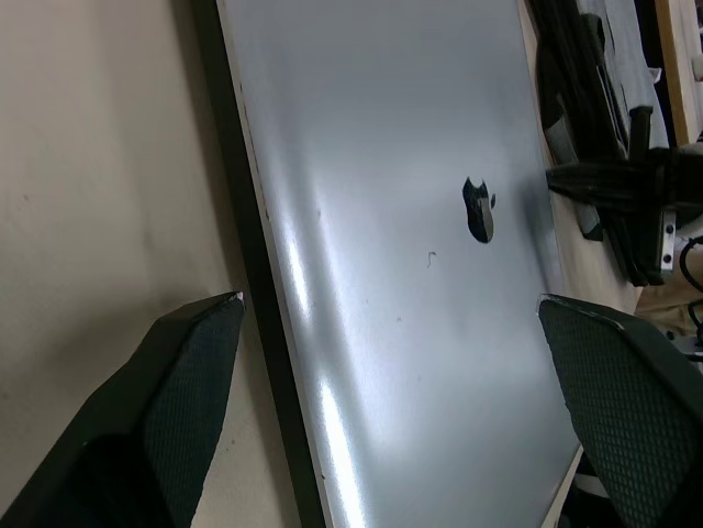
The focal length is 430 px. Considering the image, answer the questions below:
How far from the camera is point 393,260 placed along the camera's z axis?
13.5 centimetres

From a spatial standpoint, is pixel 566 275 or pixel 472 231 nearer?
pixel 472 231

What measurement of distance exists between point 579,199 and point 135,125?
0.953 feet

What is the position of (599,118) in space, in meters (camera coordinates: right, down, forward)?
(0.193, -0.112, 0.335)

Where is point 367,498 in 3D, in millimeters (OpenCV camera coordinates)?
(4, 64, 115)

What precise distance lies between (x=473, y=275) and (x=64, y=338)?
138mm

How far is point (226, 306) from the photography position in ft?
0.28

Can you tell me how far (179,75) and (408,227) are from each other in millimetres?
79

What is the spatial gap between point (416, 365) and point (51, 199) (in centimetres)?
10.7

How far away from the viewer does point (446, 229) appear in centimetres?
16.1

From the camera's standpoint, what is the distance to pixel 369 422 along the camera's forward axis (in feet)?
0.39

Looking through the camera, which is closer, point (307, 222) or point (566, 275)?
point (307, 222)

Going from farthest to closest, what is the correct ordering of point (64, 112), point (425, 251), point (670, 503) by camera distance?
point (425, 251) → point (64, 112) → point (670, 503)

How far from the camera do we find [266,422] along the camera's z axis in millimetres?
117

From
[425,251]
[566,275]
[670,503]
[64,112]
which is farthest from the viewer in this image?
[566,275]

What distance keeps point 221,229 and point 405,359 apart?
0.221 feet

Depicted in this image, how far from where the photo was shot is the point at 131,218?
97mm

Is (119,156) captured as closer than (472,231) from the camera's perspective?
Yes

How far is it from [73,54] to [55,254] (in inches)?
1.74

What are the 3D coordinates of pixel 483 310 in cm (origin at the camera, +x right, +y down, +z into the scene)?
(5.3, 2.0, 17.6)

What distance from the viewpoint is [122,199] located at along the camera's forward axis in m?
0.10

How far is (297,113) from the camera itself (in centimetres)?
11.1

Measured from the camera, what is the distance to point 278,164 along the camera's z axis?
10.4 cm
